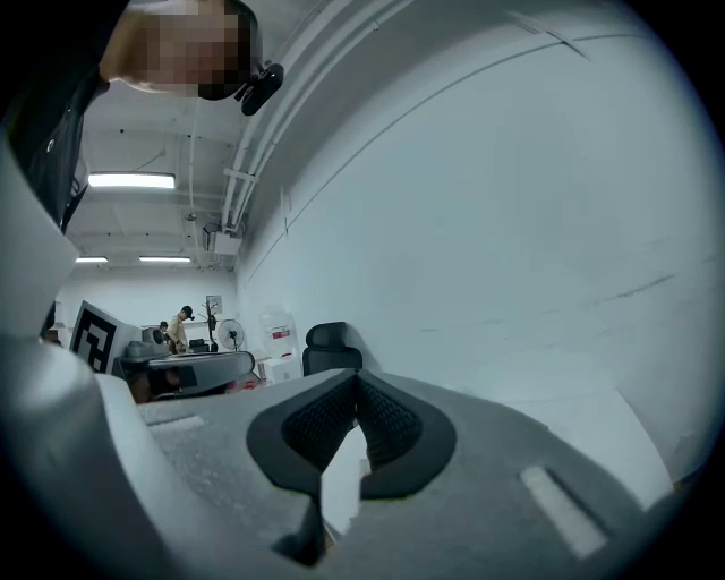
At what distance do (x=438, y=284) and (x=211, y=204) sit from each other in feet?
11.65

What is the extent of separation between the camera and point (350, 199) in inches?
38.36

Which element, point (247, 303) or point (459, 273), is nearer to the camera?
point (459, 273)

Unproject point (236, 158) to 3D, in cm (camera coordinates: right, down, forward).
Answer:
(-115.4, -121.6, 117.4)

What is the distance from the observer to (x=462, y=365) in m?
0.56

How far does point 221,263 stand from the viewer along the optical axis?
157.37 inches

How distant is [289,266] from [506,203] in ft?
5.42

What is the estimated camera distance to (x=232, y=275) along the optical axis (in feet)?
14.95

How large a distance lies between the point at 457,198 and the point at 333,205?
2.588 ft

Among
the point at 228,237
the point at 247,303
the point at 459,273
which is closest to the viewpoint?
the point at 459,273

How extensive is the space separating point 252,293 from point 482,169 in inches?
135.50

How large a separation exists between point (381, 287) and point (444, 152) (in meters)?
0.68

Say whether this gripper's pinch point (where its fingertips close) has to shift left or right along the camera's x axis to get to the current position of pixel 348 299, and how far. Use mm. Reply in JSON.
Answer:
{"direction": "left", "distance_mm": 55}

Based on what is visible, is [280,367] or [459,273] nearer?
[459,273]

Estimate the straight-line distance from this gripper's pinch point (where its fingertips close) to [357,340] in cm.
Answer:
88.4

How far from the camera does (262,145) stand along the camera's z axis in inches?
44.51

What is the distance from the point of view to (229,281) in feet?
14.64

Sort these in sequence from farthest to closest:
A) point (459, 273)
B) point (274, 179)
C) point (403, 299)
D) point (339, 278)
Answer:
point (274, 179) > point (339, 278) > point (403, 299) > point (459, 273)

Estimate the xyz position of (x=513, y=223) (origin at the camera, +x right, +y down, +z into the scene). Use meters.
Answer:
(0.510, -0.208, 0.431)

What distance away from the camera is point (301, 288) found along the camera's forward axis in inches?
55.65

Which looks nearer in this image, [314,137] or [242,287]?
[314,137]

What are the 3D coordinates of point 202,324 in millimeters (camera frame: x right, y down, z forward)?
(-4141, 996, 3540)

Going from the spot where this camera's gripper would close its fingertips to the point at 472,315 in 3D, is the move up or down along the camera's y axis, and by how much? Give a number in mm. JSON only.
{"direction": "down", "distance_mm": 49}

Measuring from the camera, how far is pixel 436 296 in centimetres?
63.8

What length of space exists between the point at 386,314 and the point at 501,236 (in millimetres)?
571

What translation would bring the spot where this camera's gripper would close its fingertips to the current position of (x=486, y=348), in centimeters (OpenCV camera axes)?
(45.4, 16.2, 39.3)

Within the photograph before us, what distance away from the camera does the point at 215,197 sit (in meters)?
2.16
